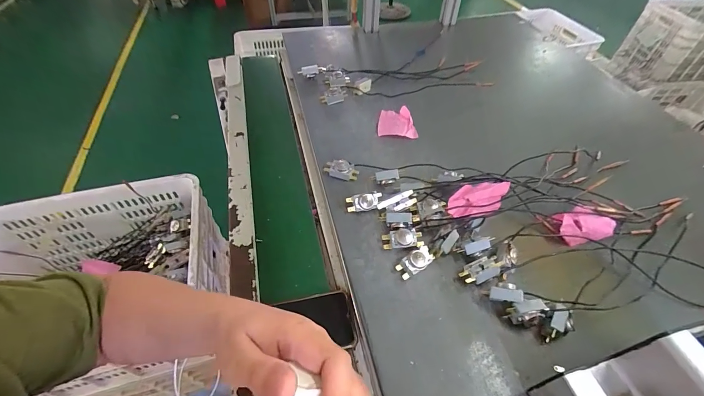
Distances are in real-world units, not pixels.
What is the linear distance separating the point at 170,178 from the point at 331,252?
47.1cm

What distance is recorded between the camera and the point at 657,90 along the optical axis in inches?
65.42

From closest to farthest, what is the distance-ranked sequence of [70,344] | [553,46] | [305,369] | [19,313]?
[305,369]
[19,313]
[70,344]
[553,46]

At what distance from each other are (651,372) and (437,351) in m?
0.19

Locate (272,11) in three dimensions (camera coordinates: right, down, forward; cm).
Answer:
(-55.3, -129.2, 220.5)

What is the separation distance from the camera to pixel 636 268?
0.45 metres

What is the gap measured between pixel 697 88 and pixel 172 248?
2521mm

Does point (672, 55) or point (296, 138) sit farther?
point (672, 55)

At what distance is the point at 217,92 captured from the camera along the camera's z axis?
759mm

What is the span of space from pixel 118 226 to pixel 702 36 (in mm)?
2513

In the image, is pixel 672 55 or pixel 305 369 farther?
pixel 672 55

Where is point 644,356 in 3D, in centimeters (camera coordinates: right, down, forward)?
(27.3, 14.7, 29.7)

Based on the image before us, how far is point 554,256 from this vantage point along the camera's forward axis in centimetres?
44.8

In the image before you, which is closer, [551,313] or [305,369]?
[305,369]

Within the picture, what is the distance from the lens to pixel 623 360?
300mm

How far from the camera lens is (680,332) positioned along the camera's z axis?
26.0cm

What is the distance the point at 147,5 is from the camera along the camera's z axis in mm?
2179

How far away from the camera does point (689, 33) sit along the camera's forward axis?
1518mm

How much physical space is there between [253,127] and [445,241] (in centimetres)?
50.6

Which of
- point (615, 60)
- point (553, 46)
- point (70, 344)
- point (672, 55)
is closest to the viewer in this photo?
point (70, 344)

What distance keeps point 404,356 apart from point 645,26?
225.3 centimetres

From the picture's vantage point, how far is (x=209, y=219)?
83.5 cm

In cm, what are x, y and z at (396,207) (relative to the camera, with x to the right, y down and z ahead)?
(7.1, 1.4, 50.3)
